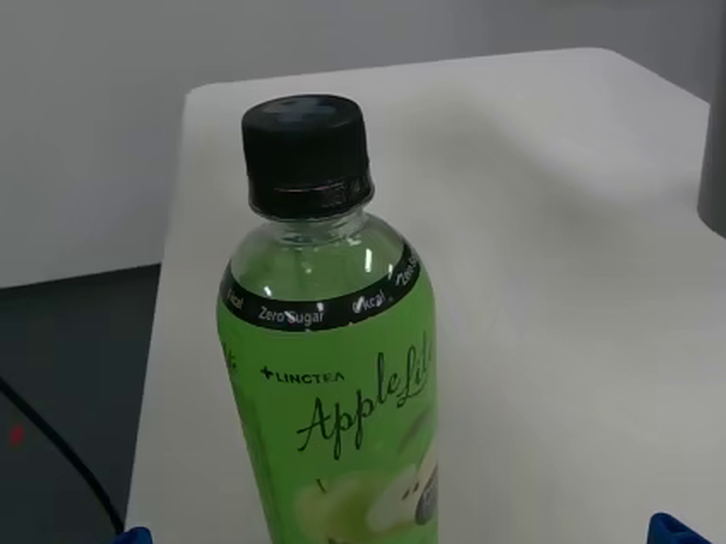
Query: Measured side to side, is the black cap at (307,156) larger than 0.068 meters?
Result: No.
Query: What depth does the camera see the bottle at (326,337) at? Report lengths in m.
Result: 0.169
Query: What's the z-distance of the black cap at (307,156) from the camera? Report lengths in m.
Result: 0.156
